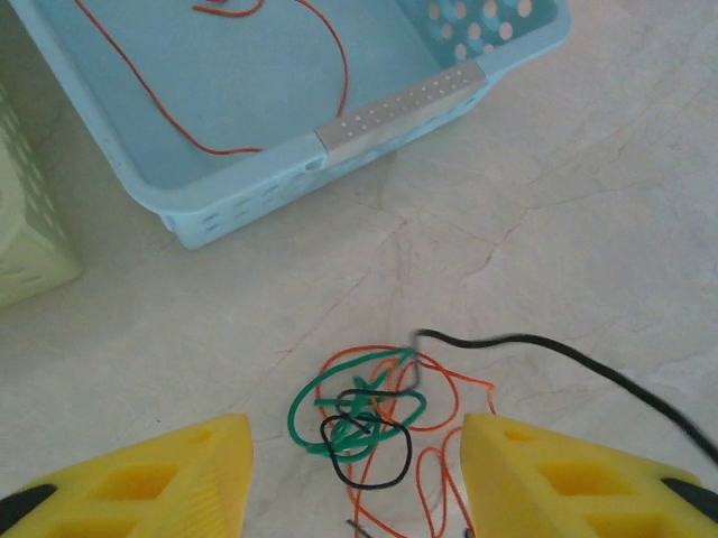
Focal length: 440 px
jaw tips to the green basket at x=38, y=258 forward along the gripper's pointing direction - 77 mm
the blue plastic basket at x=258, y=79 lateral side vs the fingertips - Left
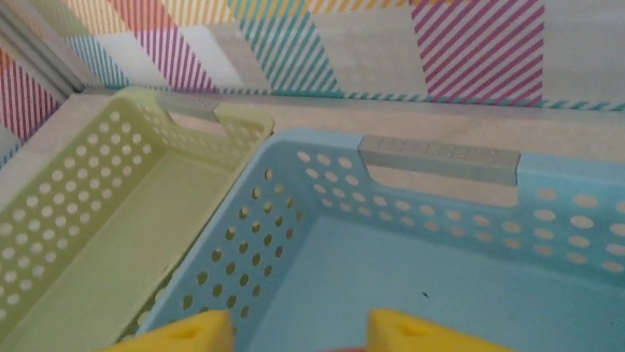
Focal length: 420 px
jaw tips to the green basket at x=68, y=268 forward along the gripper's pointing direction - 243 mm
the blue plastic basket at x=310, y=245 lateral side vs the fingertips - Right
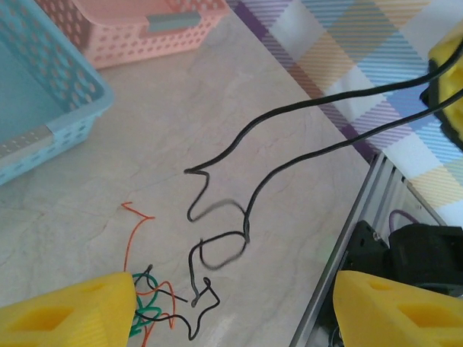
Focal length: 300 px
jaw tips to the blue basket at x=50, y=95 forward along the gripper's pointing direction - 245 mm
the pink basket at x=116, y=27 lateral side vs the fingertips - Left
